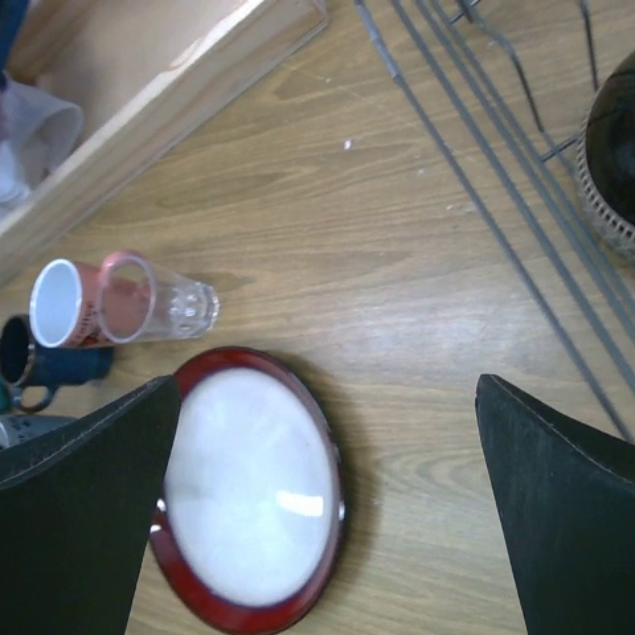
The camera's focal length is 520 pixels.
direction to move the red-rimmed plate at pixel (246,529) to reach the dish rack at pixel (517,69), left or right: right
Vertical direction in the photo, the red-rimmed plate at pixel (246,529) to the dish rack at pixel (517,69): up.
